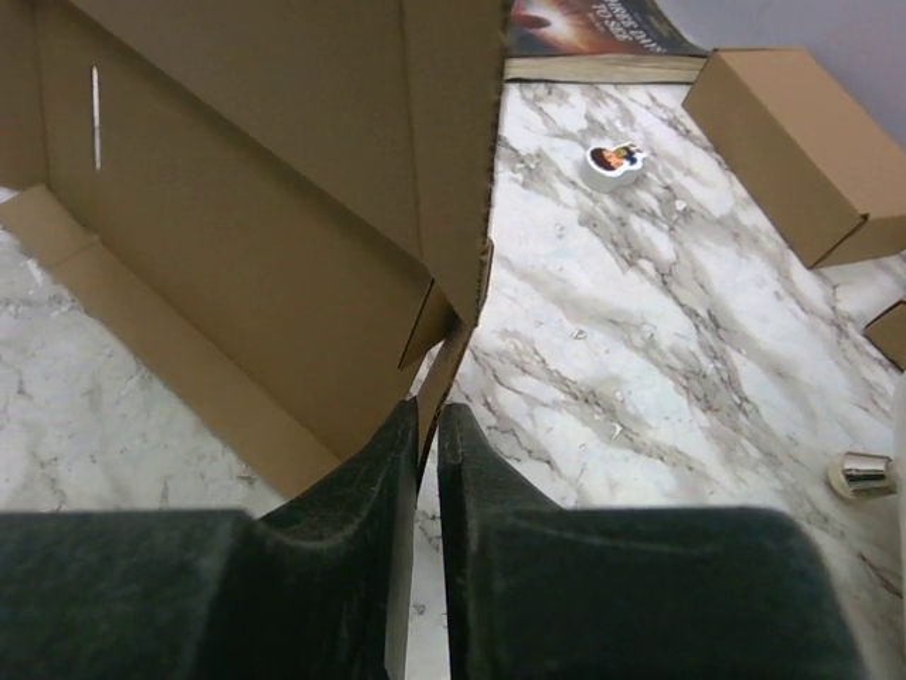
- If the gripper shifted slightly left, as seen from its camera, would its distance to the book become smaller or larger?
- Larger
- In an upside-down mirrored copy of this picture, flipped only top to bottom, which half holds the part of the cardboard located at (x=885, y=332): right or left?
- Right
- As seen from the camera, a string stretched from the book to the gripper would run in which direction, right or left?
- Left
